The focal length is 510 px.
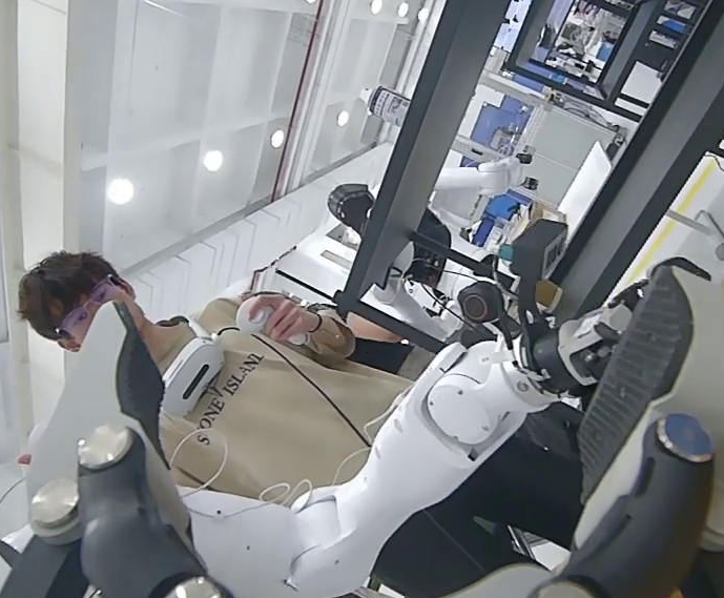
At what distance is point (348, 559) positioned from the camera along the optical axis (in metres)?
0.611

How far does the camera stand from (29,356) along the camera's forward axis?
443.5 cm

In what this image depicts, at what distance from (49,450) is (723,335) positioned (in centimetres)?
11.1

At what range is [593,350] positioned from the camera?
40.8cm

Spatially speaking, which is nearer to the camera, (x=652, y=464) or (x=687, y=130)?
(x=652, y=464)

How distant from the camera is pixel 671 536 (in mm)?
65

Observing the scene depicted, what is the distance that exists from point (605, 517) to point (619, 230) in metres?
0.692

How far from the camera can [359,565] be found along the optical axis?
61.8cm

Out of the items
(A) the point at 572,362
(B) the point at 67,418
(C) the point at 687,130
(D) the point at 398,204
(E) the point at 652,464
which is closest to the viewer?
(E) the point at 652,464

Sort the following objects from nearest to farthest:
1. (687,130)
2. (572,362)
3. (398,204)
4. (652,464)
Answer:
(652,464) → (572,362) → (687,130) → (398,204)

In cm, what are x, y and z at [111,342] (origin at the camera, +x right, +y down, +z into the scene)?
(-4.9, 0.8, 10.4)

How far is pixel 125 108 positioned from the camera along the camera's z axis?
13.631ft

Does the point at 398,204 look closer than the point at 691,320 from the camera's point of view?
No

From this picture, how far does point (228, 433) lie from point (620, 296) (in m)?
0.655

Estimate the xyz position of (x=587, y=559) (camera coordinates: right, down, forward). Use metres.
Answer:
(0.028, 0.033, 0.066)

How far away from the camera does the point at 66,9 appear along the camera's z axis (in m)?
3.285

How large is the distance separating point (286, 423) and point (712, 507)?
83.7 cm

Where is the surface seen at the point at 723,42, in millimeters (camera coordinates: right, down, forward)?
(461, -324, 578)

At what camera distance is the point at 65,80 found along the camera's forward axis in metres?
3.527

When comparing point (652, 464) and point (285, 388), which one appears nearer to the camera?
point (652, 464)

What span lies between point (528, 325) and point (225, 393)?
0.608 meters

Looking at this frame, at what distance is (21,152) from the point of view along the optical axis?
12.833ft

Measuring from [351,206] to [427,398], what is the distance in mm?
1118
